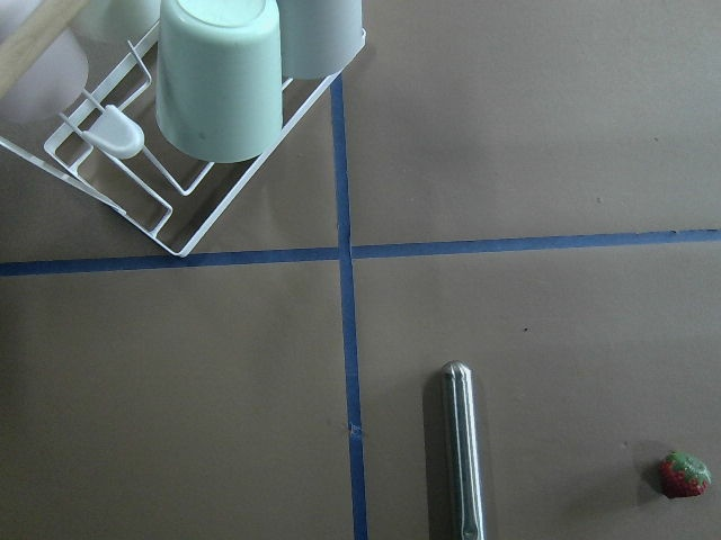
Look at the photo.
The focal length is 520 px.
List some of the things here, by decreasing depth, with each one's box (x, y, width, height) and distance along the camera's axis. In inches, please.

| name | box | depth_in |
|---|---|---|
| silver metal cylinder | [442, 362, 44, 178] | 14.8 |
| red strawberry | [659, 452, 52, 46] | 14.7 |
| light gray cup | [0, 0, 89, 124] | 12.0 |
| light gray cup | [277, 0, 87, 79] | 11.9 |
| mint green cup | [155, 0, 128, 163] | 10.9 |
| white wire dish rack | [0, 25, 339, 231] | 9.6 |
| wooden stick | [0, 0, 90, 98] | 9.1 |

